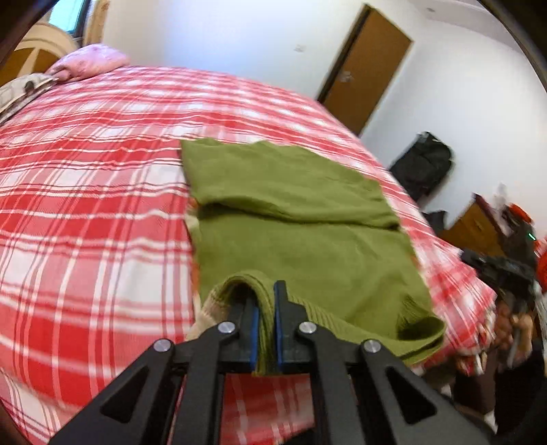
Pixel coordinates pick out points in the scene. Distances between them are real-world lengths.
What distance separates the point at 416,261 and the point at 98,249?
50.1 centimetres

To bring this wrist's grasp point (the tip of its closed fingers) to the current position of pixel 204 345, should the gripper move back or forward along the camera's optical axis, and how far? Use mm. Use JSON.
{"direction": "back", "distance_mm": 67}

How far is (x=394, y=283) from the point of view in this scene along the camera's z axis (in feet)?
0.894

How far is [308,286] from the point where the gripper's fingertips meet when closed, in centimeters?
10.6

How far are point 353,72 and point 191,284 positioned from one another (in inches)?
104.61

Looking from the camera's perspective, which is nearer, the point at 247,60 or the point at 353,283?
the point at 353,283

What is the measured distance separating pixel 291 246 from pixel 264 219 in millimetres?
47

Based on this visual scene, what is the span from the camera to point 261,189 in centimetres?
29.9

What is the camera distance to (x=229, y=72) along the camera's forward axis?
167.8cm

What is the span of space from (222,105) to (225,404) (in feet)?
2.144

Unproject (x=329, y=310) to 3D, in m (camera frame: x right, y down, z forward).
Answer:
(0.067, 0.083, 0.208)

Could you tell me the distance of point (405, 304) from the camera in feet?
0.826

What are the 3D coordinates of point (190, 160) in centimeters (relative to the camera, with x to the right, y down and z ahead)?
(-11.3, -10.8, 28.3)

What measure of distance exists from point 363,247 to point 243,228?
190 millimetres

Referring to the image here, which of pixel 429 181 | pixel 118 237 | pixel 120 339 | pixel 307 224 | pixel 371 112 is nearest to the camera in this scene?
pixel 120 339

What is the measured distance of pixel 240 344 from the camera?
0.224 ft

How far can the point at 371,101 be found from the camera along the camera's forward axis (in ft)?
6.864

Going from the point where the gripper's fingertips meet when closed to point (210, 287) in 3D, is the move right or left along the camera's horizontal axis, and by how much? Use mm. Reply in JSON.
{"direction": "left", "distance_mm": 51}

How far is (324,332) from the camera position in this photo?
0.233 feet

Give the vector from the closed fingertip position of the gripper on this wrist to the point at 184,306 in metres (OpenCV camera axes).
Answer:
(-0.072, 0.028, 0.034)

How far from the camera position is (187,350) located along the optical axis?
0.064m

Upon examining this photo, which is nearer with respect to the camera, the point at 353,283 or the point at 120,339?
the point at 120,339

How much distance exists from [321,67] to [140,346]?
266.3 cm

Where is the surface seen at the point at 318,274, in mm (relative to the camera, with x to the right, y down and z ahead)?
(60, 48, 238)

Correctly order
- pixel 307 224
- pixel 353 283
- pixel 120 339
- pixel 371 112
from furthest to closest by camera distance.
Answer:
pixel 371 112 → pixel 307 224 → pixel 353 283 → pixel 120 339

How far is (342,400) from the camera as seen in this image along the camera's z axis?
40 mm

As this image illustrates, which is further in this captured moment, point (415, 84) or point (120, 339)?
point (415, 84)
